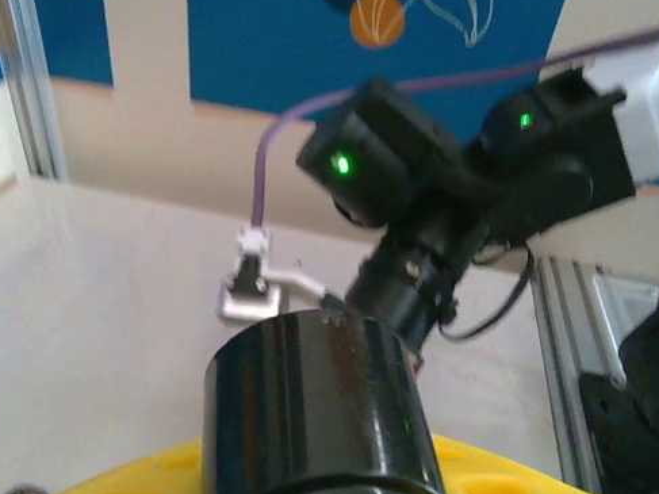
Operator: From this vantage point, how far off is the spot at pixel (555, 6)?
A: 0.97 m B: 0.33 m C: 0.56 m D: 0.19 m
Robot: C: 0.56 m
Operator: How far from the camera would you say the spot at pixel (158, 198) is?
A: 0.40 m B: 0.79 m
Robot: B: 0.79 m
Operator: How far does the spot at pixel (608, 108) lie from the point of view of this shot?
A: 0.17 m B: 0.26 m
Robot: B: 0.26 m
